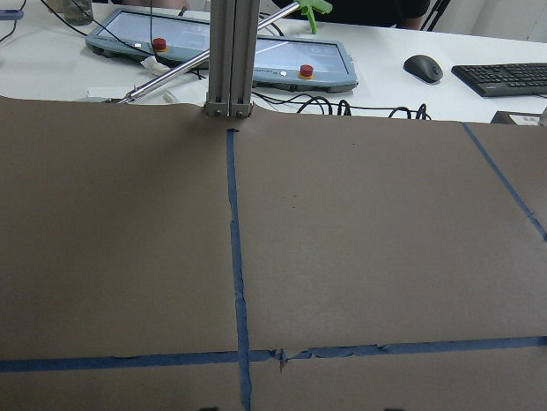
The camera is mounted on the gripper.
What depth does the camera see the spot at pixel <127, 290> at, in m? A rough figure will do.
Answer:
Looks like 0.39 meters.
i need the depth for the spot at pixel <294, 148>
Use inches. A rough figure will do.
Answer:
It's about 23 inches away.
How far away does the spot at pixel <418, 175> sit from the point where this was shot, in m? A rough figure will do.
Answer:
Its depth is about 0.58 meters.
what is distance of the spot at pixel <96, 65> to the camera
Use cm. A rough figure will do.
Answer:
Approximately 88 centimeters.
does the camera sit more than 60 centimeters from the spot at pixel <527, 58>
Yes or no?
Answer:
Yes
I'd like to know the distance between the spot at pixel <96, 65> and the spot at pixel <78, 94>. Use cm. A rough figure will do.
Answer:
roughly 12 centimeters
